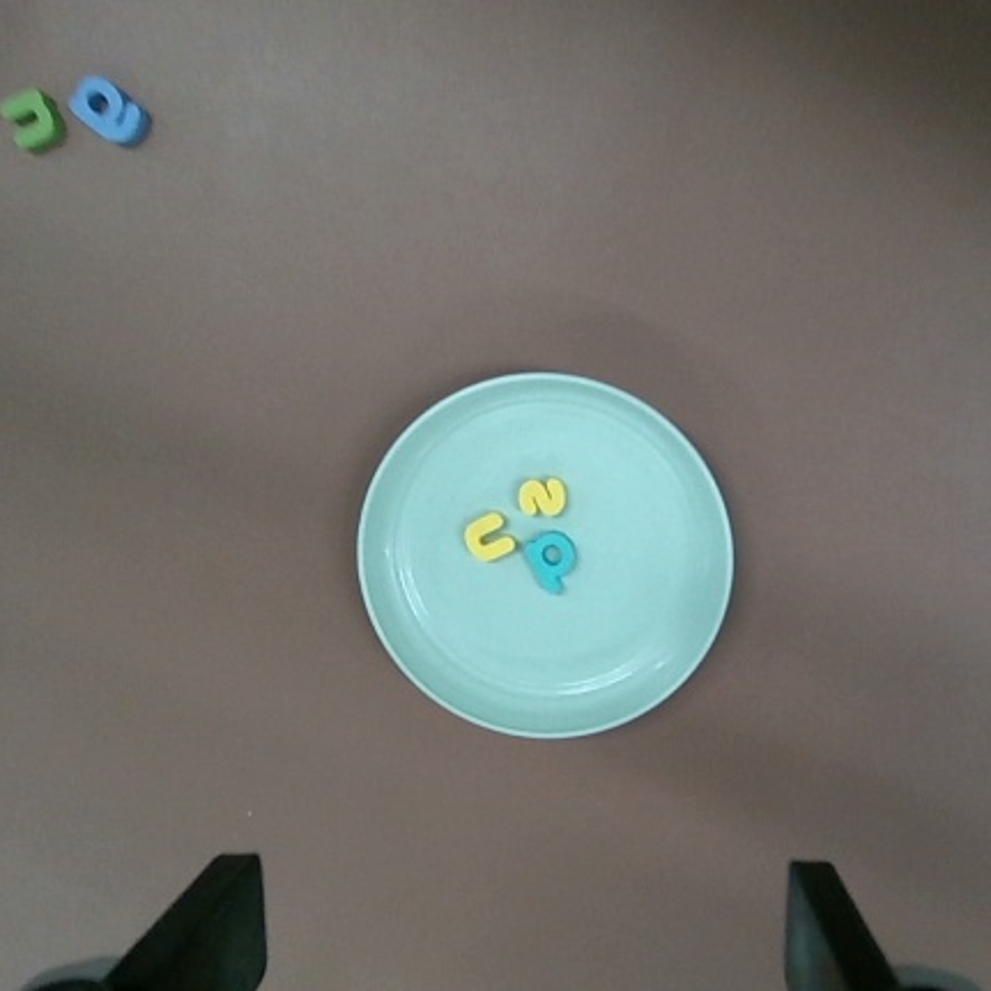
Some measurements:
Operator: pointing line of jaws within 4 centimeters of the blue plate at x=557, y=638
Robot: Yep
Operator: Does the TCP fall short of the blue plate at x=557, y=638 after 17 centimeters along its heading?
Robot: Yep
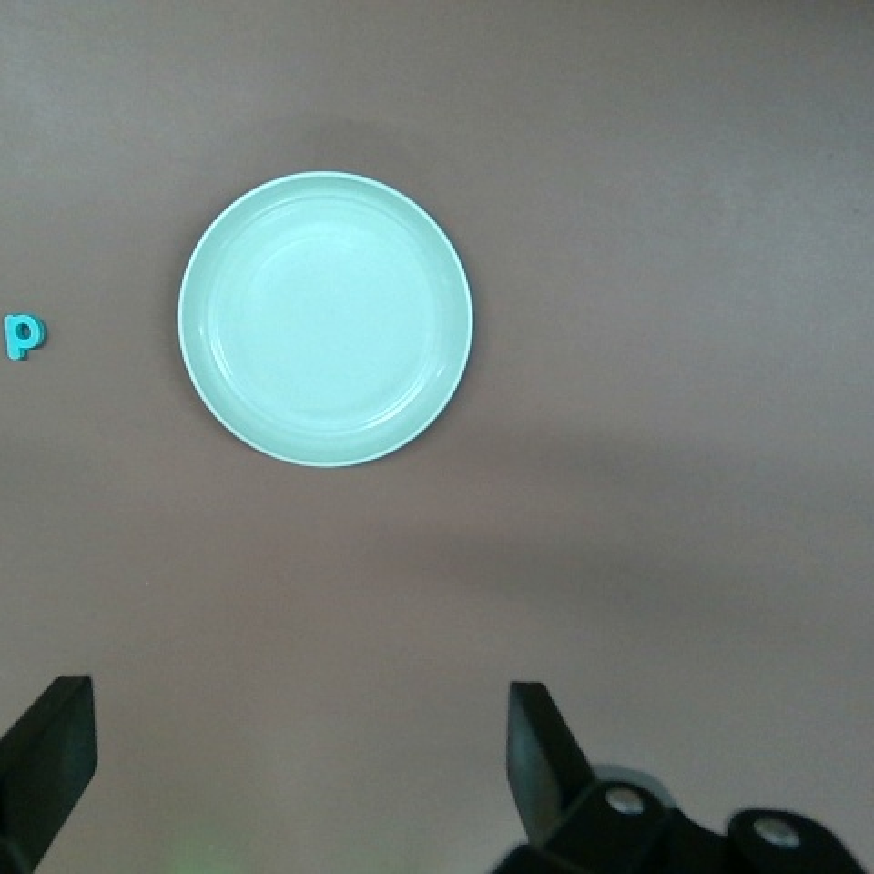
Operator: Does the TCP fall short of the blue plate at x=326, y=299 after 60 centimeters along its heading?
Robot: Nope
